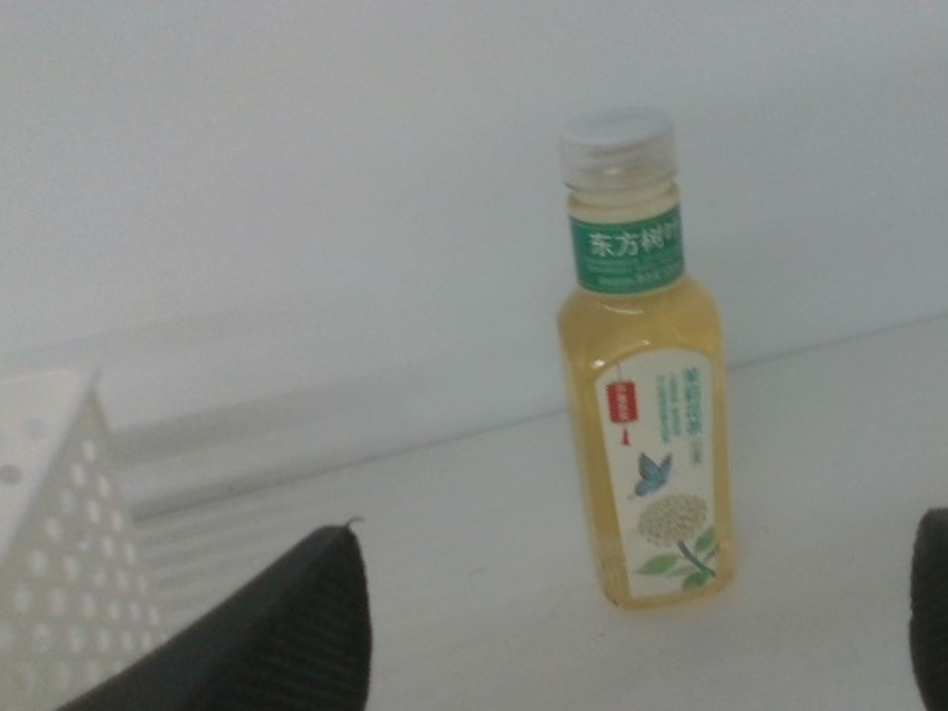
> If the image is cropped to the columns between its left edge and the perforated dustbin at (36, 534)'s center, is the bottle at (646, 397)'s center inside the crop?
no
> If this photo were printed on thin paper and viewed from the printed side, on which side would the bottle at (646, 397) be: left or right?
right
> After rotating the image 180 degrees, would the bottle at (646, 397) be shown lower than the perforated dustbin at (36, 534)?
yes
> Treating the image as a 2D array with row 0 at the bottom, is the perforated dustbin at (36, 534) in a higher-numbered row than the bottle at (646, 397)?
no
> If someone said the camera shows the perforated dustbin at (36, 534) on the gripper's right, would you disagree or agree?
disagree
